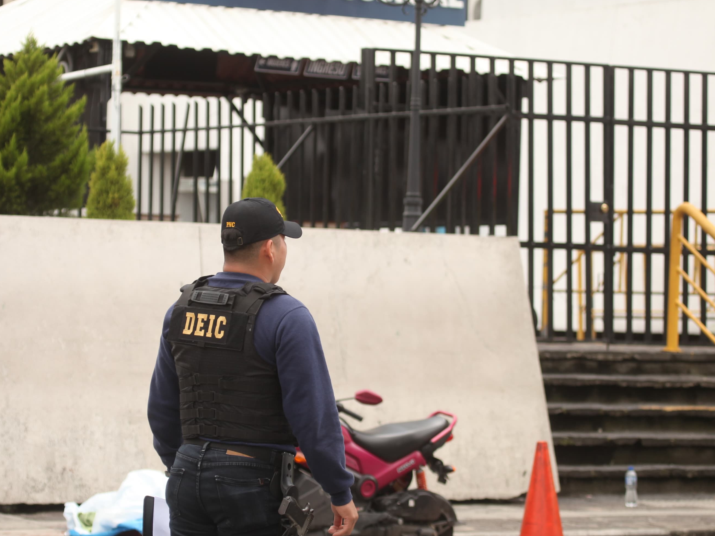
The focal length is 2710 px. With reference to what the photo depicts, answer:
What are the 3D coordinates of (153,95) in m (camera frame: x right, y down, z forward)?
(-3.23, -2.74, 42.86)

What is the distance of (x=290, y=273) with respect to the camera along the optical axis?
19.5m

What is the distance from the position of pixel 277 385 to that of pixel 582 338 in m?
24.2

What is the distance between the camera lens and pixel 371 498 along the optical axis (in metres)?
15.6

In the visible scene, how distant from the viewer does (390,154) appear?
23788 millimetres

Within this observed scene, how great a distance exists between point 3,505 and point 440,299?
173 inches

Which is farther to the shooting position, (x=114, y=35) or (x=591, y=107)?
(x=591, y=107)

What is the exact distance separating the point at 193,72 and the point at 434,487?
1678 centimetres

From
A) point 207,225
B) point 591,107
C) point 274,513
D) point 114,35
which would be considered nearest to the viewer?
point 274,513

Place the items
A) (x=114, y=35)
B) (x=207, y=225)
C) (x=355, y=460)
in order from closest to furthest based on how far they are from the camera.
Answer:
1. (x=355, y=460)
2. (x=207, y=225)
3. (x=114, y=35)

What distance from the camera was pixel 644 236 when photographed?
130 feet

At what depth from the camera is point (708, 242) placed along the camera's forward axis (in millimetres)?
32251

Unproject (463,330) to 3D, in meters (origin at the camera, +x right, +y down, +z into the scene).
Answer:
(0.80, 0.47, 20.49)

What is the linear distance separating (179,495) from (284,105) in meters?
28.4

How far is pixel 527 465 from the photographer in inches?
797

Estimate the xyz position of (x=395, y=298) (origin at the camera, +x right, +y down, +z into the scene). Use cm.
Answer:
(28, 23, 2014)

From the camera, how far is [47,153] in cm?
2343

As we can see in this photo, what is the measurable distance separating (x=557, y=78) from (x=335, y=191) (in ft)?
7.87

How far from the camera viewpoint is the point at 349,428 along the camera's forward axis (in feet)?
50.9

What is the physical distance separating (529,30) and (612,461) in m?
22.2

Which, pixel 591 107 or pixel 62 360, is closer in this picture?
pixel 62 360

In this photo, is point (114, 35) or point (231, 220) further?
point (114, 35)

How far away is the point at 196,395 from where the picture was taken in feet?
27.3
